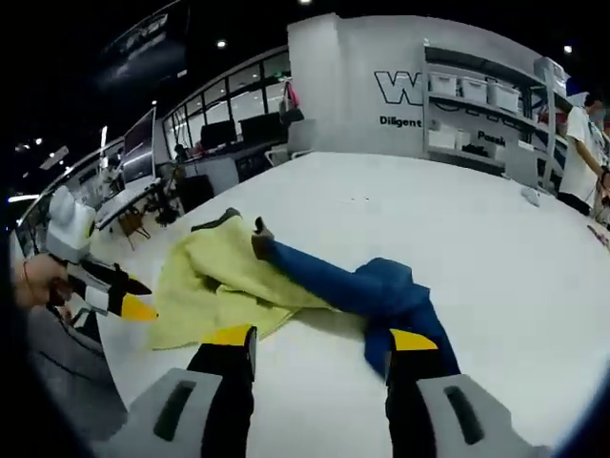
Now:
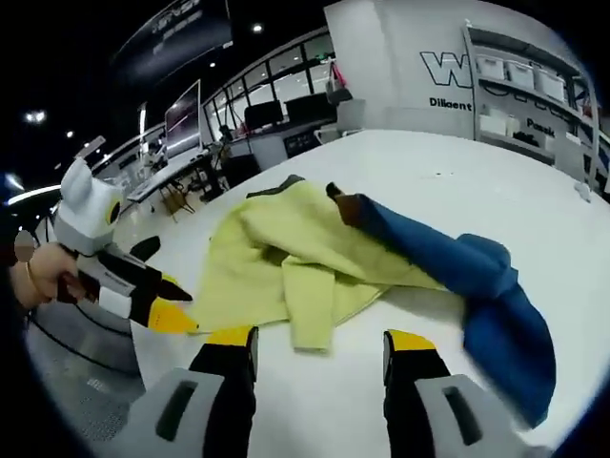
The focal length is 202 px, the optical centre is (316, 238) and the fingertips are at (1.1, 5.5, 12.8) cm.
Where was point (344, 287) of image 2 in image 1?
[263, 310]
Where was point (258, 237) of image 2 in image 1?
[198, 268]
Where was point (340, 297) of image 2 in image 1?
[260, 318]
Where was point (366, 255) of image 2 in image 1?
[277, 284]
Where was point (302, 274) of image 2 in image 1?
[232, 300]
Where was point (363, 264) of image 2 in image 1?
[276, 291]
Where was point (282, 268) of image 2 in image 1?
[217, 295]
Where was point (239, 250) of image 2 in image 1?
[185, 279]
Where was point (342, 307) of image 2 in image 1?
[261, 327]
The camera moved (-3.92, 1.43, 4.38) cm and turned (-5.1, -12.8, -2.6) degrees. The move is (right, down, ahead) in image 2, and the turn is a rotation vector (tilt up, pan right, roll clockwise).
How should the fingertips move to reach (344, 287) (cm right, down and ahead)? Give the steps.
In image 1: (263, 310)
Lens distortion: too large to triangulate
Depth ≈ 18.4 cm
Right of the camera ≈ 2.7 cm
Down from the camera ≈ 4.6 cm
Offset = (right, down, depth) - fingertips = (2.7, 4.6, 18.4) - (1.1, 5.5, 12.8) = (1.6, -0.9, 5.6) cm
Between the fingers? no
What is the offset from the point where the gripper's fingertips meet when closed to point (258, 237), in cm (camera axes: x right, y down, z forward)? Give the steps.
In image 1: (198, 268)
Lens distortion: too large to triangulate
Depth ≈ 24.2 cm
Right of the camera ≈ -7.1 cm
Down from the camera ≈ -0.2 cm
Offset = (right, down, depth) - fingertips = (-7.1, -0.2, 24.2) - (1.1, 5.5, 12.8) = (-8.2, -5.7, 11.4) cm
Between the fingers? no
